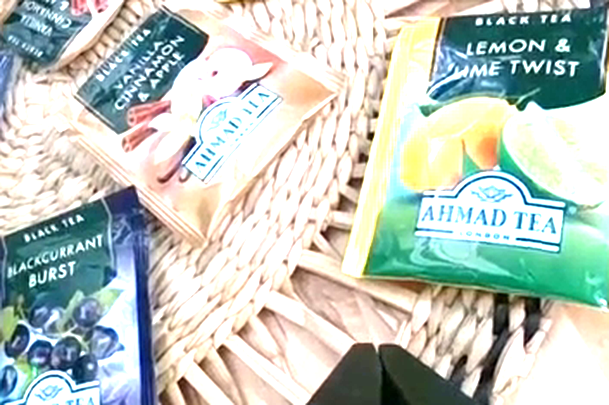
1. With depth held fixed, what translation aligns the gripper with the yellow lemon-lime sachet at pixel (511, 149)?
The planar move that aligns the end effector with the yellow lemon-lime sachet at pixel (511, 149) is 3.2 cm to the right and 3.6 cm up.
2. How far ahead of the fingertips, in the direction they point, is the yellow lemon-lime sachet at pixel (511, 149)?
To be level with the yellow lemon-lime sachet at pixel (511, 149), the gripper must still advance 3.7 cm.
